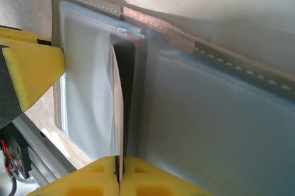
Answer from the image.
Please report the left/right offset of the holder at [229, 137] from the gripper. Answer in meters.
Right by 0.038 meters
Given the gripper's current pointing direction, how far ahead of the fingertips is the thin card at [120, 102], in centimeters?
2.9 centimeters
